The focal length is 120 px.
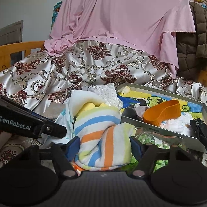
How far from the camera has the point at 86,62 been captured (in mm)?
582

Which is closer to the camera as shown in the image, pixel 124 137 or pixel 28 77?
pixel 124 137

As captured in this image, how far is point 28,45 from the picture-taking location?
586mm

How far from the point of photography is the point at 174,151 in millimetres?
73

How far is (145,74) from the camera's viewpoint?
0.565 m

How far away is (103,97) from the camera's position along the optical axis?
0.273m

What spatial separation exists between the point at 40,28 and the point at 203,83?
1.594m

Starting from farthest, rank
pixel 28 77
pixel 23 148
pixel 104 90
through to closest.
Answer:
pixel 28 77
pixel 104 90
pixel 23 148

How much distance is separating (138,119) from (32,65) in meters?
0.492

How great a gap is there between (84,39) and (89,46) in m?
0.118

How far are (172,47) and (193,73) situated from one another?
214mm

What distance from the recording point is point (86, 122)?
0.160m

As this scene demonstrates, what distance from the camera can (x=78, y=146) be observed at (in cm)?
12.5

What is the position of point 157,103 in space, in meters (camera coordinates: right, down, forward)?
(0.196, -0.003, 0.399)

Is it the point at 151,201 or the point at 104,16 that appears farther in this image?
the point at 104,16

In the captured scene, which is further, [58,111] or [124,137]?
[58,111]

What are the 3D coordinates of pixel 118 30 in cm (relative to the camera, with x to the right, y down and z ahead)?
(12.3, -61.5, 85.6)

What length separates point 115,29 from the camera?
849 mm

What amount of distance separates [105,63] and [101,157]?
1.816 ft

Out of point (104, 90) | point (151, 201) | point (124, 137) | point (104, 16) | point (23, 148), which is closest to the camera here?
point (151, 201)

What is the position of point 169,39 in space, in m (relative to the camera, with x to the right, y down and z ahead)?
(0.431, -0.432, 0.611)

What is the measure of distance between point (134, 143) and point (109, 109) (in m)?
0.081

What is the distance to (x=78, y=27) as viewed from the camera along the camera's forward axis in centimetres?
87.8
